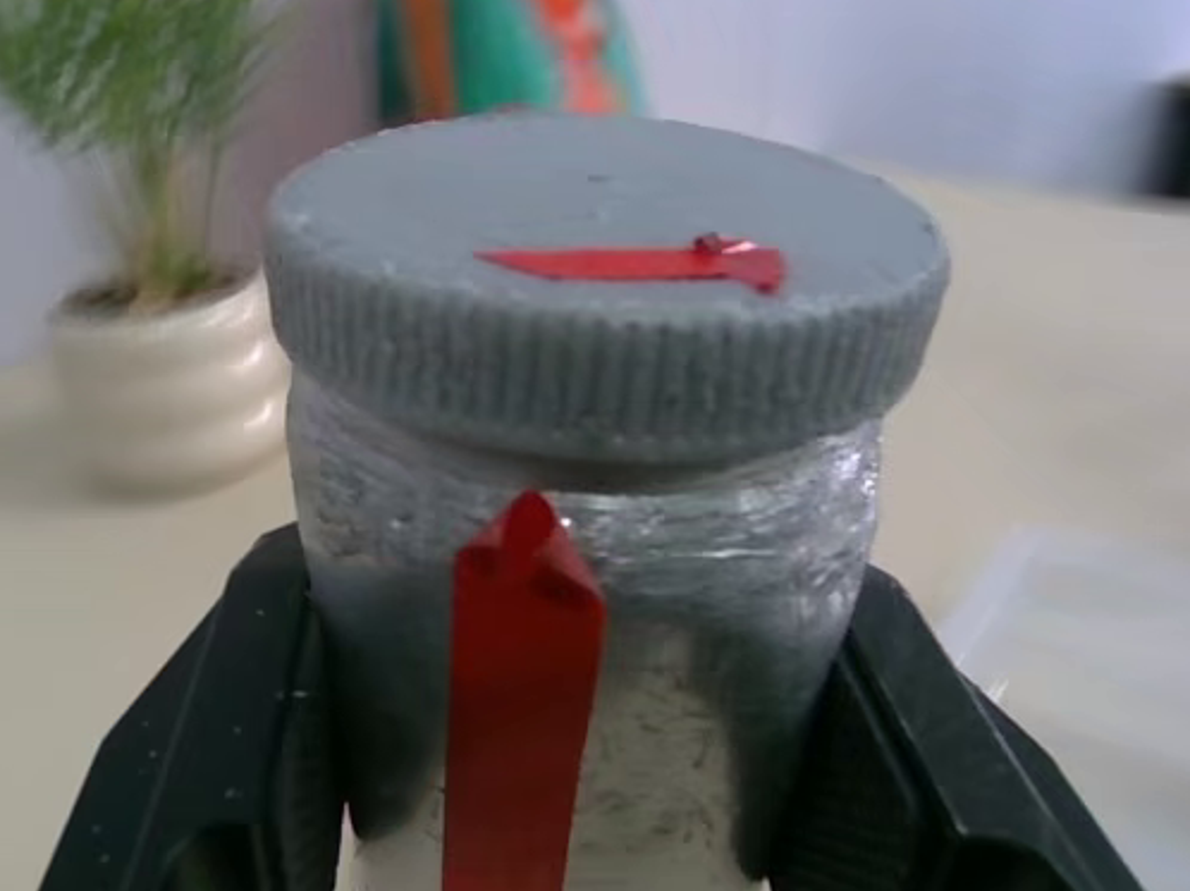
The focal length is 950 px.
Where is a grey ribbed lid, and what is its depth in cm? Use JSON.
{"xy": [459, 347], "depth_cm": 5.4}
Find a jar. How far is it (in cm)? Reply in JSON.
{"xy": [694, 419], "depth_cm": 5.5}
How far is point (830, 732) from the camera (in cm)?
6.9
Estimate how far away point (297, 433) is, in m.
0.066
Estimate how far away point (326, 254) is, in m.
0.058
